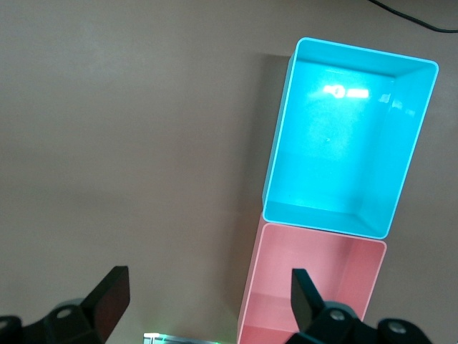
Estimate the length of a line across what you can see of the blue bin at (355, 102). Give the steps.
Actual span ~ 32.3 cm
Edge pixels: (330, 231), (367, 49)
Span in pixels = sqrt((367 - 330)**2 + (231 - 49)**2) = 186 px
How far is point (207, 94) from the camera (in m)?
0.559
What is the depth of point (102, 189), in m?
0.599
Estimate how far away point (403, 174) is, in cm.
49.1
